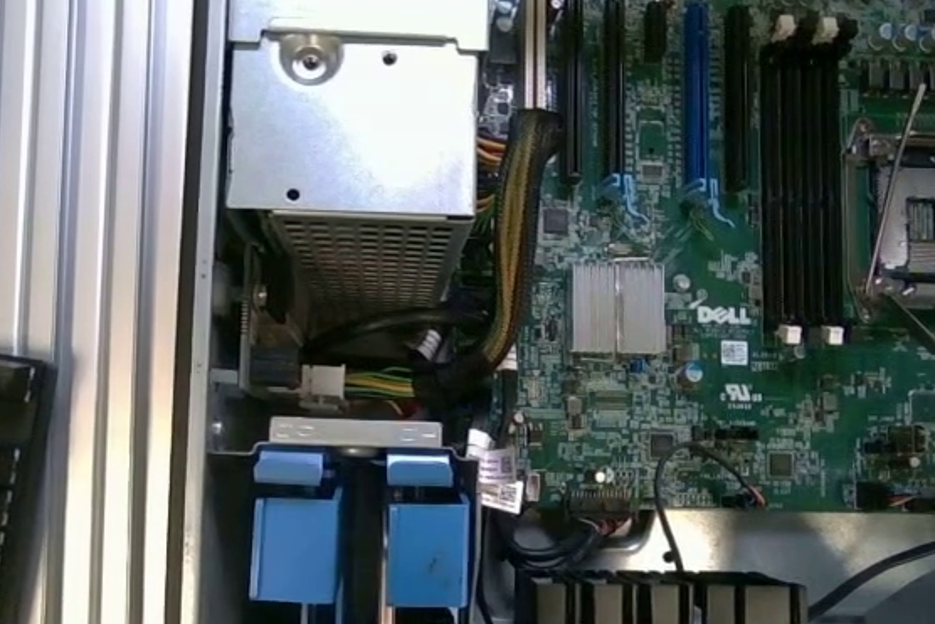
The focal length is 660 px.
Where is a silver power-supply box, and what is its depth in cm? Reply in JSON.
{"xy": [353, 88], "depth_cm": 16.5}
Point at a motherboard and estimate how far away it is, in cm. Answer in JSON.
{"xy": [730, 300], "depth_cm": 31.3}
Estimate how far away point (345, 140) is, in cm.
16.4
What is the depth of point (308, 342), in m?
0.237
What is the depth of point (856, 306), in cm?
31.5
